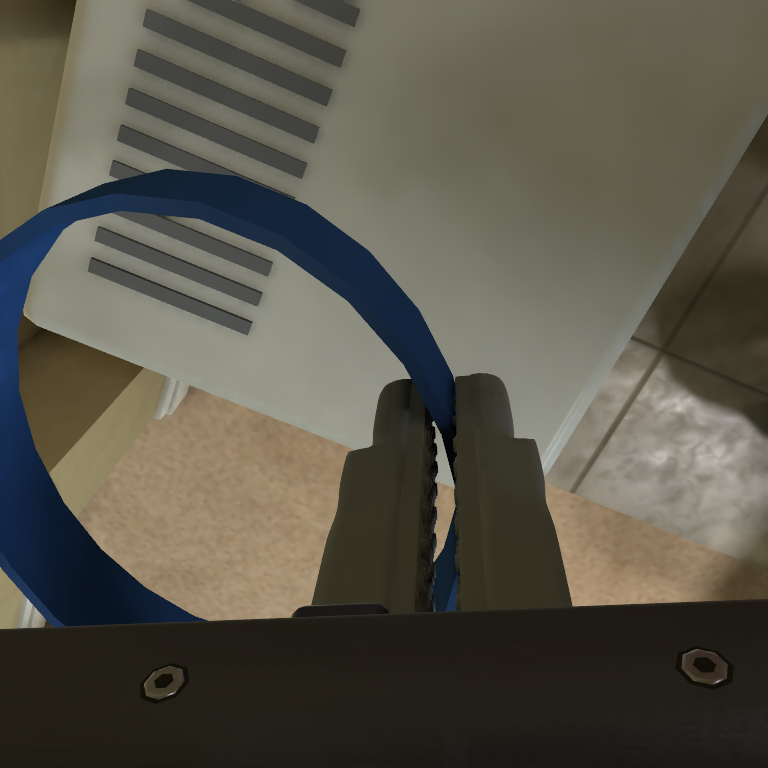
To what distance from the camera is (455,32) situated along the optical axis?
0.255m

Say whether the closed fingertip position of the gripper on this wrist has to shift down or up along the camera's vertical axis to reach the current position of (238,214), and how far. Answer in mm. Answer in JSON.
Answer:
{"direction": "up", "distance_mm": 37}

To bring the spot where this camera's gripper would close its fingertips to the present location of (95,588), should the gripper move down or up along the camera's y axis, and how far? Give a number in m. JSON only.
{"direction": "down", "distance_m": 0.044}

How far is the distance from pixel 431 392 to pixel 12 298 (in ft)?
0.301

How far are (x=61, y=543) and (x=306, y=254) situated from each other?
0.105 m

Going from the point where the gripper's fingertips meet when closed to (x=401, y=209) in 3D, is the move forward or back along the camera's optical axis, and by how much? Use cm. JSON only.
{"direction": "forward", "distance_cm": 12.0}

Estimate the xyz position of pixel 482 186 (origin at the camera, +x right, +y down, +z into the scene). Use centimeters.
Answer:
(3.7, -7.4, 27.7)

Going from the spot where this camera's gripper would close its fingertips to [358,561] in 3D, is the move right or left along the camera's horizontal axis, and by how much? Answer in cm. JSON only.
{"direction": "left", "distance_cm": 1.7}

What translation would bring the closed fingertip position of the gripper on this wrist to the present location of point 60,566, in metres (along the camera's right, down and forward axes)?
(-0.092, 0.037, 0.014)

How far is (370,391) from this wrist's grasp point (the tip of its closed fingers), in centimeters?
15.7

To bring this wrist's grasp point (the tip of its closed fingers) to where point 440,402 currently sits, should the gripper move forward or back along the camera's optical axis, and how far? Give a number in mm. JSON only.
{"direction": "back", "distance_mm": 24}

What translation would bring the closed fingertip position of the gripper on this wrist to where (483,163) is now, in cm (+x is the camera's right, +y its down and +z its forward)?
(2.3, -8.9, 11.0)

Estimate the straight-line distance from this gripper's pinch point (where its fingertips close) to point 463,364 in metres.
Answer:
0.148

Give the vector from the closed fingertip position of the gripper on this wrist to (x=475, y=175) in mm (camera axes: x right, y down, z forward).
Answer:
(21, -85, 112)

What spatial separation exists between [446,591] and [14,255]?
0.368ft

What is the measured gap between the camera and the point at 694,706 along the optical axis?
0.203 ft

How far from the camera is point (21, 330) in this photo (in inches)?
25.52

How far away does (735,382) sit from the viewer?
0.868 meters

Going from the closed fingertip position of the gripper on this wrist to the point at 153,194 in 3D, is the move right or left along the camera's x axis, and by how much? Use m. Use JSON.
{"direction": "left", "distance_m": 0.053}

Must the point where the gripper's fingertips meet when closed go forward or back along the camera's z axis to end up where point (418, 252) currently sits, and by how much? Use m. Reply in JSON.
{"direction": "forward", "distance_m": 0.127}
